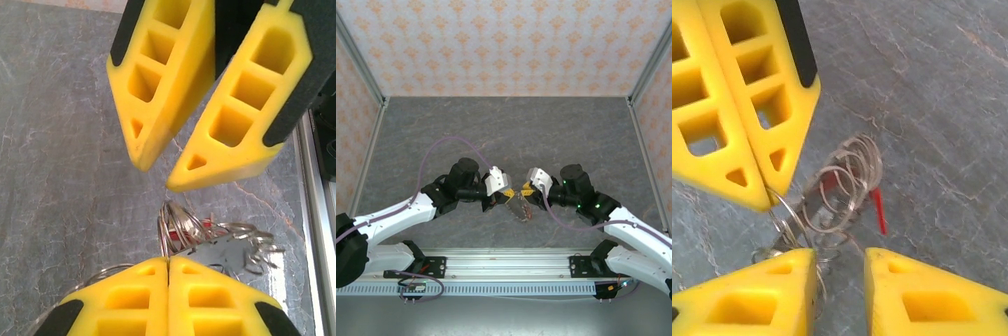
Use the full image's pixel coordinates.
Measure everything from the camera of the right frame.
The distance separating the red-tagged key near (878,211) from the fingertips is 19.7cm.
